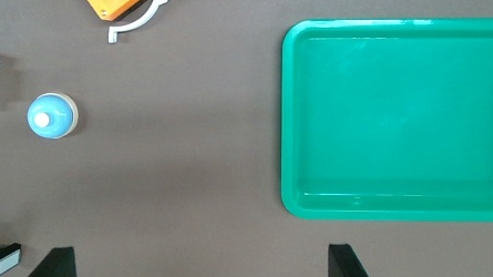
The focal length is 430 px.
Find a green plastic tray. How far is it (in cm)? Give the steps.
Position in the image: (413, 118)
Opposite edges: (414, 220), (416, 20)
Size in the image = √((416 - 414)² + (220 - 20)²) = 200 px
Actual size ≈ 26.1 cm
Depth = focal length · actual size / size in the image = 430 · 26.1 / 200 = 56.1 cm
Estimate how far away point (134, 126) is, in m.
0.598
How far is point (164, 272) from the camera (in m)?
0.625
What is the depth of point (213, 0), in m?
0.569
